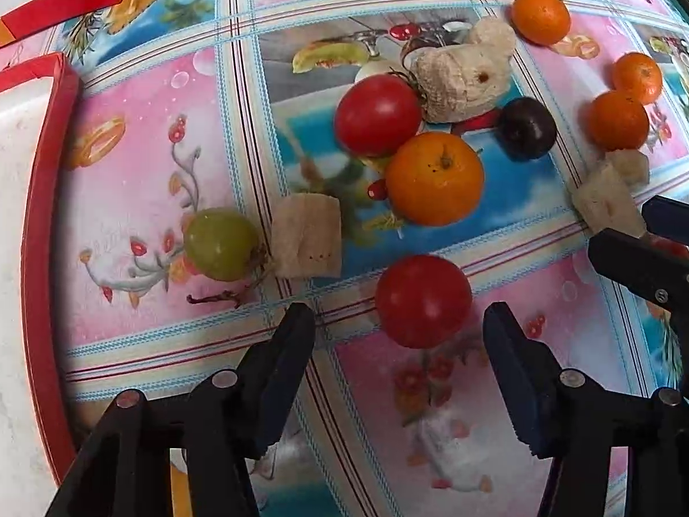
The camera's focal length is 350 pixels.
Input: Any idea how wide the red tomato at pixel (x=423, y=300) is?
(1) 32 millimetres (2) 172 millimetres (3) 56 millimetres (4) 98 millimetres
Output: 1
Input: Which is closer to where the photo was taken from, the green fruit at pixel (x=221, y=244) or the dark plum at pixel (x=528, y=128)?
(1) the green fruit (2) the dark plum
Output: 1
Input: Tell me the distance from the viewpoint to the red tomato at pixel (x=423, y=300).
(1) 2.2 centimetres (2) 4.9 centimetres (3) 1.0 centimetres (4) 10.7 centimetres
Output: 4
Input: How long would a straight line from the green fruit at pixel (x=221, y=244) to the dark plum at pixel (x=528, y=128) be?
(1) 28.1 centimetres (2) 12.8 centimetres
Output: 2
